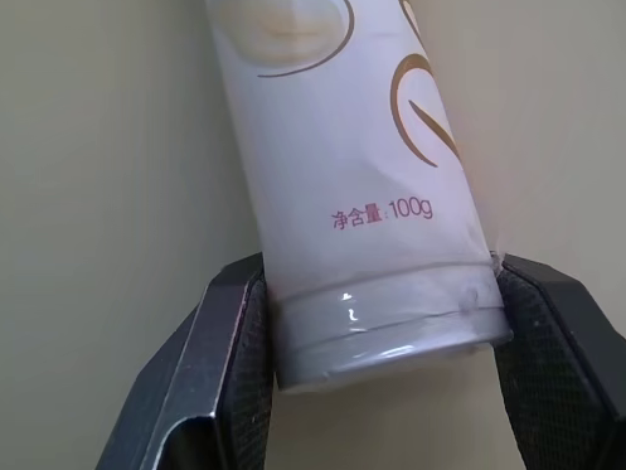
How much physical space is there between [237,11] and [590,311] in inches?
3.13

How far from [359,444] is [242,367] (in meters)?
0.029

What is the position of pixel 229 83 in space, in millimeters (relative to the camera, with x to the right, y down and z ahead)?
(-16, -29, 97)

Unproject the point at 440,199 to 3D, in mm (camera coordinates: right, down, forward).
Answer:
(21, -6, 83)

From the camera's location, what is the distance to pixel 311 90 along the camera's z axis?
8.7cm

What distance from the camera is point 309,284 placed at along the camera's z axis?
80 millimetres

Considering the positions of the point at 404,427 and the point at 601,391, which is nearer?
the point at 601,391

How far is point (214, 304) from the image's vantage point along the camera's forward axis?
0.246 feet

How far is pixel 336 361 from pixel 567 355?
3.2 centimetres

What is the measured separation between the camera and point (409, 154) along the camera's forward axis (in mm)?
84

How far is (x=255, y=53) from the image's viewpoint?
0.302 ft

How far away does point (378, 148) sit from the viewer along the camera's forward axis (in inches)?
3.29

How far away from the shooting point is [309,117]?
0.086 m

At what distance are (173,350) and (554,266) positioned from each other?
0.258ft

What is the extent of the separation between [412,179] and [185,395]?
0.048 m

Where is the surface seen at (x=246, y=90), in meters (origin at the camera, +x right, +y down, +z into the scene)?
(-0.012, -0.027, 0.093)

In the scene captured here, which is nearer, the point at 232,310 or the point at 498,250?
the point at 232,310

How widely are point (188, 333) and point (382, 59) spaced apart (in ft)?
0.188

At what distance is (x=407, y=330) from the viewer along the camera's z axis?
0.246 feet

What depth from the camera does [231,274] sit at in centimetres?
8.6
